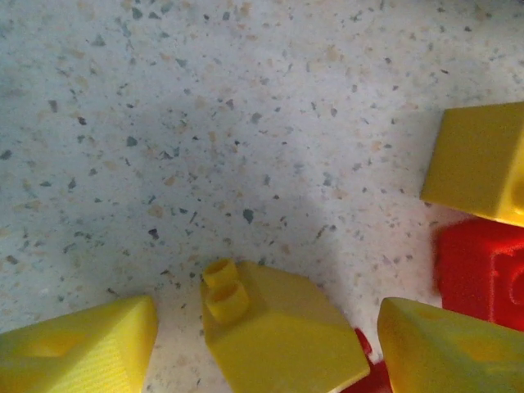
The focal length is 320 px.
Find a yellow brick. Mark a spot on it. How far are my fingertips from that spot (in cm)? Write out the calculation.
Where the fingertips would meet: pixel (266, 313), depth ≈ 9.3 cm
Yellow brick: pixel (476, 173), depth ≈ 9.0 cm
Ahead = object depth - fingertip depth = 9.0 - 9.3 = -0.3 cm
Right of the fingertips ≈ 6.0 cm
Down from the fingertips ≈ -4.1 cm
Straight-line distance = √(ahead² + right² + down²) = √((-0.3)² + 6.0² + (-4.1)²) = 7.3 cm
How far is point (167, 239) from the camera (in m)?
0.092
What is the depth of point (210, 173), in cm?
9.2
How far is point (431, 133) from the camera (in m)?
0.106
